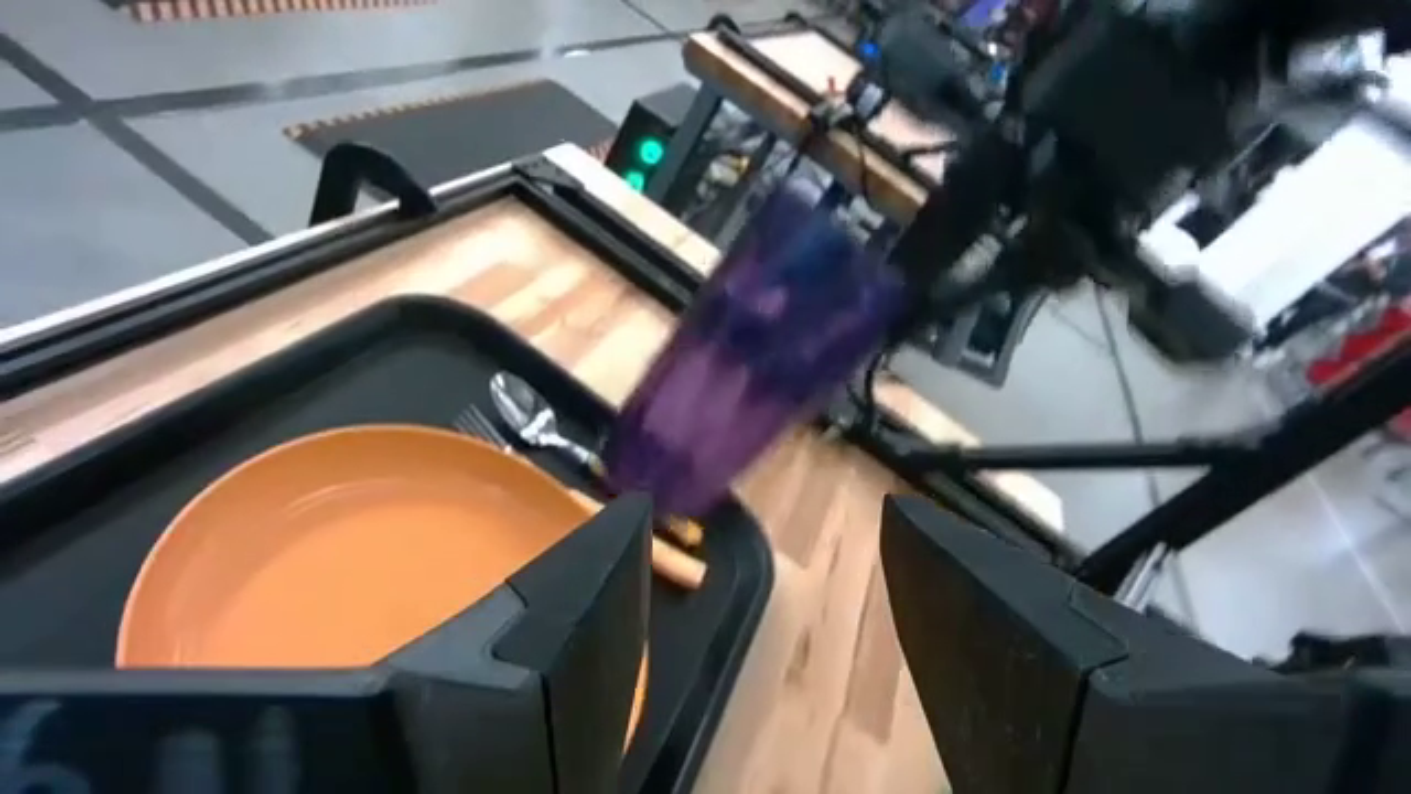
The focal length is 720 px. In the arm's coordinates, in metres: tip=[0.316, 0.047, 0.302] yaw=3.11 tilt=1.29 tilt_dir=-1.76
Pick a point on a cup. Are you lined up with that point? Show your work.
Cup: pixel (759, 362)
Spot straight below the gripper: below the image
Error right in the image ≈ 0.054 m
Error up in the image ≈ 0.182 m
Image right, in the arm's axes = (cos(yaw), sin(yaw)) = (cos(3.11), sin(3.11)) = (-1.000, 0.032)
Image up, in the arm's axes = (-sin(yaw), cos(yaw)) = (-0.032, -1.000)
Move = error right * image right + error up * image up = 0.054 * (-1.000, 0.032) + 0.182 * (-0.032, -1.000) = (-0.060, -0.180) m
New position = tip + move = (0.316, 0.047) + (-0.060, -0.180) = (0.256, -0.133) m
Length of the move = sqrt((-0.060)^2 + (-0.180)^2) = 0.190 m
Lined up (within 0.02 m)? 0.190 >= 0.02, so no
